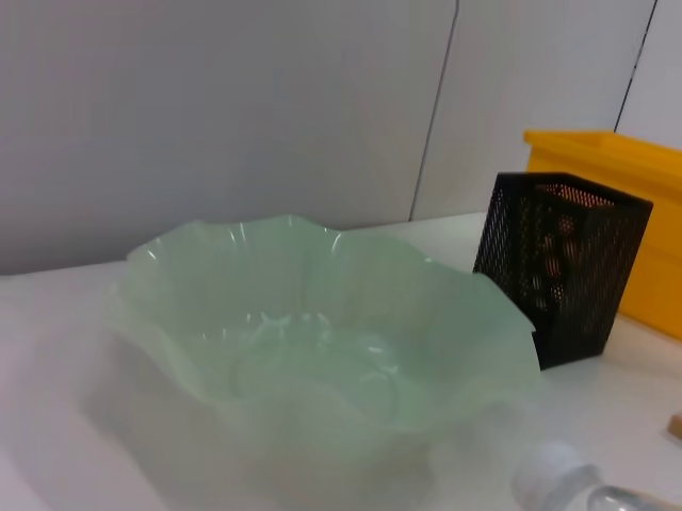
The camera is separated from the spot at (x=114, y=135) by 0.44 meters.
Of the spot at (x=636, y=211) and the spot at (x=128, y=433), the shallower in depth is the spot at (x=128, y=433).
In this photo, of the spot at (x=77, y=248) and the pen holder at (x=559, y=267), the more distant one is the spot at (x=77, y=248).
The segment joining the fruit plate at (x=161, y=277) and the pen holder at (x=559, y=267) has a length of 0.24 meters.
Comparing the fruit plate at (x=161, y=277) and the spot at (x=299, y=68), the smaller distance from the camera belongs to the fruit plate at (x=161, y=277).
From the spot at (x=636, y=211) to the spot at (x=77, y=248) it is 0.37 meters.
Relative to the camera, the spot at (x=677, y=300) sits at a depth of 0.50 meters.
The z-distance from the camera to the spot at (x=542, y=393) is 0.39 meters.
